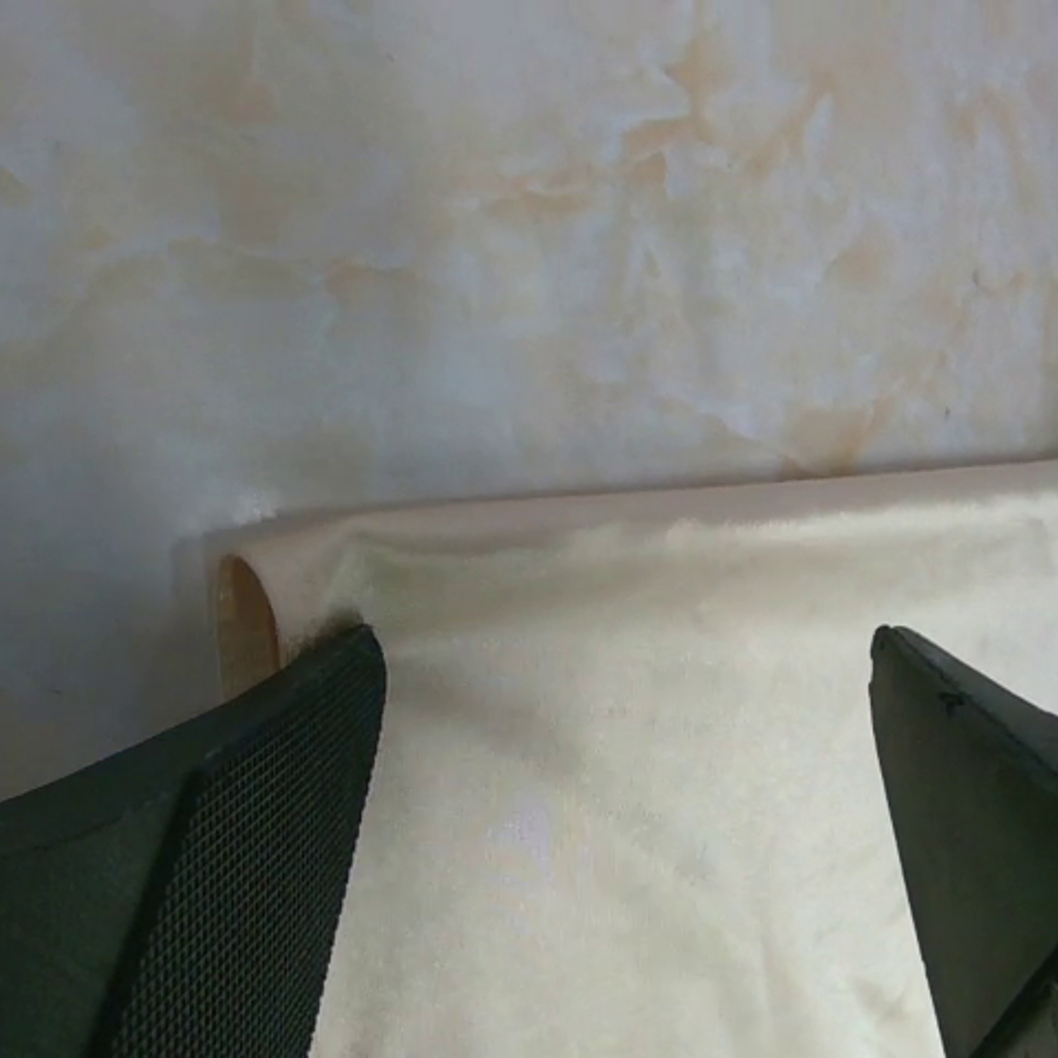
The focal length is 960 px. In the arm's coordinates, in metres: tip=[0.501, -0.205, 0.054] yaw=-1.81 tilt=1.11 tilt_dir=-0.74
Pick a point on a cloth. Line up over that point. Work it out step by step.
Cloth: at (624, 882)
Where the gripper would land: (494, 640)
Offset right in the image ≈ 0.038 m
Offset up in the image ≈ -0.053 m
Image right, in the arm's axes = (cos(yaw), sin(yaw)) = (cos(-1.81), sin(-1.81)) = (-0.237, -0.972)
Image up, in the arm's axes = (-sin(yaw), cos(yaw)) = (0.972, -0.237)
Move = offset right × image right + offset up × image up = 0.038 × (-0.237, -0.972) + (-0.053) × (0.972, -0.237) = (-0.061, -0.024) m
Goal = tip + move = (0.501, -0.205) + (-0.061, -0.024) = (0.440, -0.229) m
Length of the move = √((-0.061)² + (-0.024)²) = 0.066 m
Lined up before moving (within 0.02 m)? 0.066 ≥ 0.02, so no
